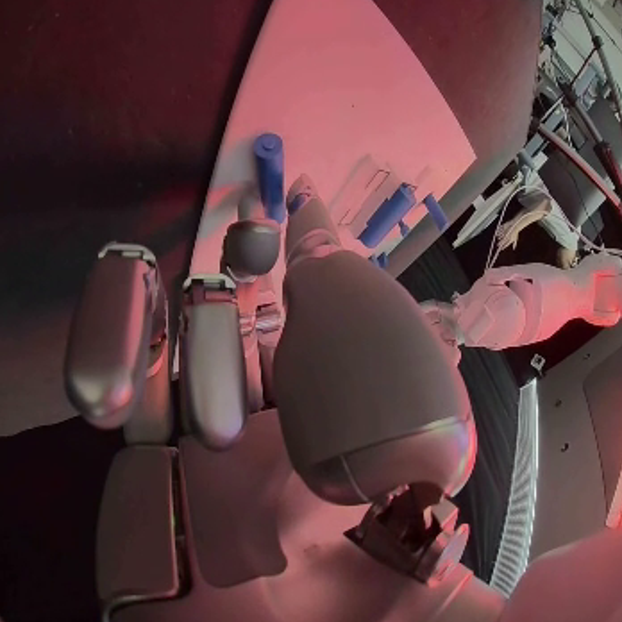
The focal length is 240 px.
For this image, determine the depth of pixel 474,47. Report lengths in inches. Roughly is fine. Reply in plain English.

Pixel 474,47 sits 4 inches from the camera.

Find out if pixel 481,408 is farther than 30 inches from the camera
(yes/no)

Yes.

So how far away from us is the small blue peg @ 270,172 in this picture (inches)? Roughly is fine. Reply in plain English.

The camera depth at the small blue peg @ 270,172 is 4 inches.

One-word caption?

Robotics

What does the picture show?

A robotic hand with thick grey fingers reaches over a pink-lit table holding several blue objects.

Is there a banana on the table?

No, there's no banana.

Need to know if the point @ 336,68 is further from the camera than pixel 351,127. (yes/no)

No.

